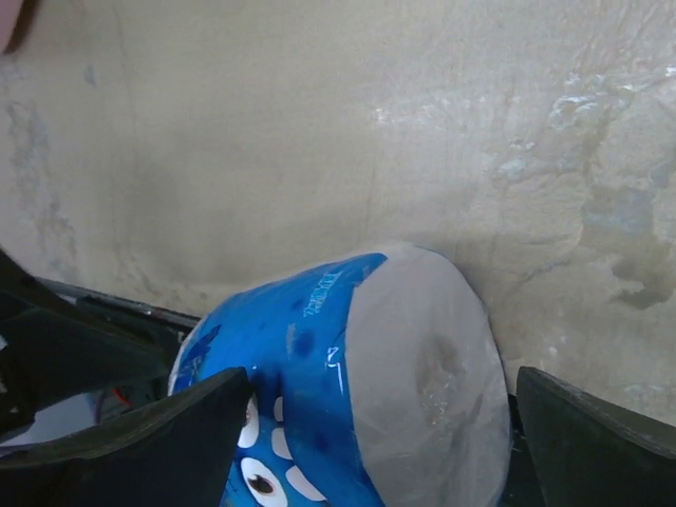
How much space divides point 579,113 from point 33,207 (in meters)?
0.511

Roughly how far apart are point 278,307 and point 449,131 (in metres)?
0.107

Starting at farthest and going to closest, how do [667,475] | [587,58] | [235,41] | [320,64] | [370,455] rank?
[235,41] → [320,64] → [587,58] → [370,455] → [667,475]

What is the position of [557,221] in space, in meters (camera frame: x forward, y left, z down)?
(0.177, -0.089, -0.013)

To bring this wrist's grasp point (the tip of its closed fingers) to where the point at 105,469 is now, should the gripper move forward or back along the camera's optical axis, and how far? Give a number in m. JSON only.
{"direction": "back", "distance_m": 0.072}

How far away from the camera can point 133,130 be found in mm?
348

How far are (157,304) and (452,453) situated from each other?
0.302 metres

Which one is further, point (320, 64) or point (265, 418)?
point (320, 64)

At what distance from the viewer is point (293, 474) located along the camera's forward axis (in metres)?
0.143

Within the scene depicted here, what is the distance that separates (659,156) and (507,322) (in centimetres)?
9.1

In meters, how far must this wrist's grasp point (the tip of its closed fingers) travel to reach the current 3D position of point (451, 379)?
0.031

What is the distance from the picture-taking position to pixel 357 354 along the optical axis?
133 millimetres

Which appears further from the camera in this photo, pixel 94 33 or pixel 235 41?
pixel 94 33

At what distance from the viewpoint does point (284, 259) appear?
0.282 metres

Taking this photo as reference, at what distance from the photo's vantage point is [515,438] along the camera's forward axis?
205 millimetres

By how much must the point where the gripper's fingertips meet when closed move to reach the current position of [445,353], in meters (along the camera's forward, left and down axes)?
(0.015, -0.025, -0.002)

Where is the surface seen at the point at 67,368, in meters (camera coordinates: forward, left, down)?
(0.250, 0.139, 0.059)

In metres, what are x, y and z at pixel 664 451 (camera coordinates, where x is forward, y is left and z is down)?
(0.067, -0.052, 0.032)

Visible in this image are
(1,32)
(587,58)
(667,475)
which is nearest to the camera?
(667,475)

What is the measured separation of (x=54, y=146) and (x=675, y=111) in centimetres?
46.4

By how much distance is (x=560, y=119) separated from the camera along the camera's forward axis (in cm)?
16.8

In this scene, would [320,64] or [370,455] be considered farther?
[320,64]

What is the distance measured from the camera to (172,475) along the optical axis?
95 millimetres

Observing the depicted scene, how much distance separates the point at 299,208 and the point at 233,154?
0.192 ft

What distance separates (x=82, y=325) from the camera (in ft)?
0.785

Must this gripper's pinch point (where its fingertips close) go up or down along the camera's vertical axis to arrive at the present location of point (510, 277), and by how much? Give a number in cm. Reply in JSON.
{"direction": "up", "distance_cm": 2.7}

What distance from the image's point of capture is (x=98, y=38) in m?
0.347
